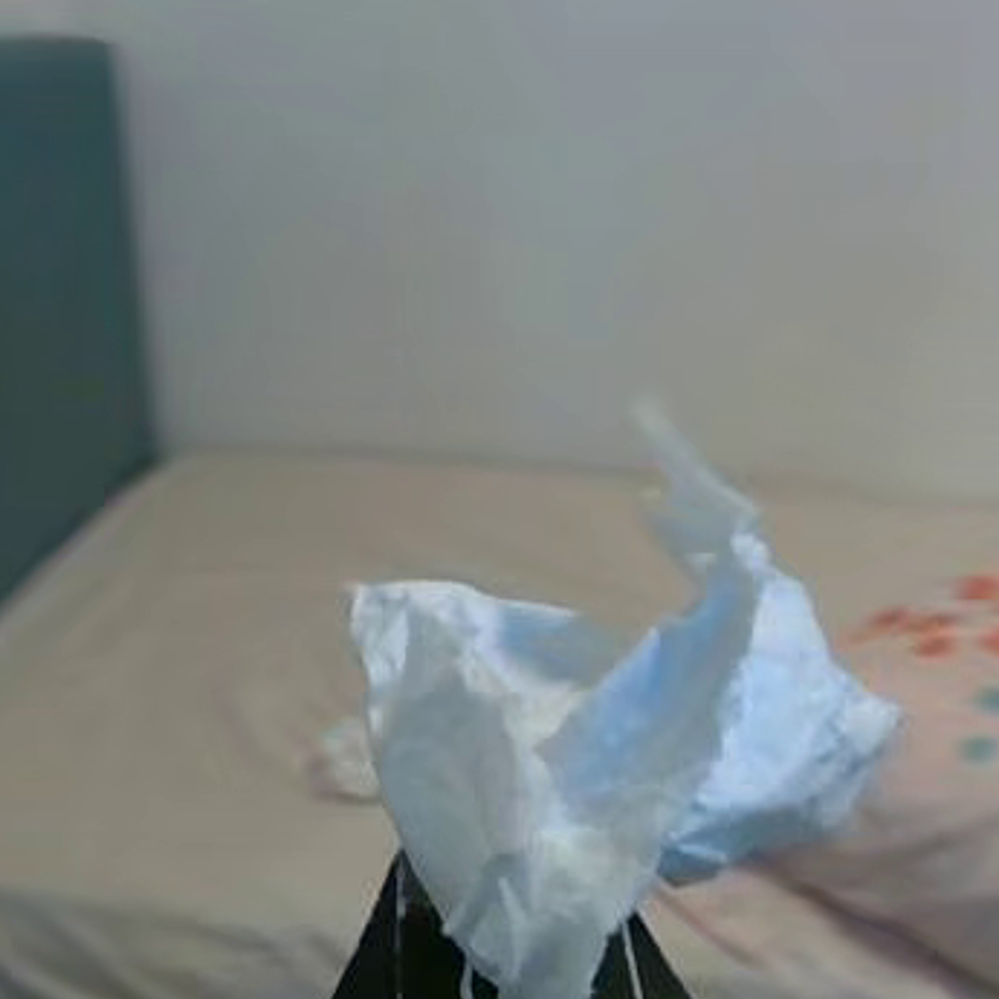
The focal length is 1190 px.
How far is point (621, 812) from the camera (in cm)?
8.0
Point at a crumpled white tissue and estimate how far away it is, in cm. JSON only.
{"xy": [600, 734], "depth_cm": 8.4}
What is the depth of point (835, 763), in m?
0.088
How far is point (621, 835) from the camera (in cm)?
7.9
